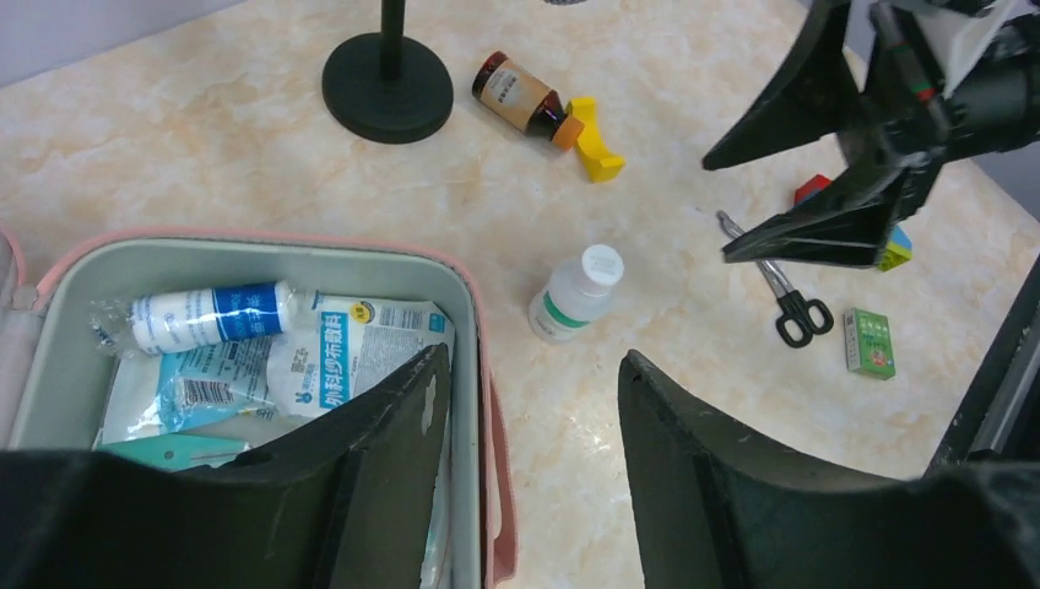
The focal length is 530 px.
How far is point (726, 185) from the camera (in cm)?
52.4
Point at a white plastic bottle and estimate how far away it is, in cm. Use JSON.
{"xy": [572, 301], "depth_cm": 35.2}
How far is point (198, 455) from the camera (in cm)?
30.7
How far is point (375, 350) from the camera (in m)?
0.340
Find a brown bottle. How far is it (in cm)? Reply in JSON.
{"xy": [510, 91], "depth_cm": 44.7}
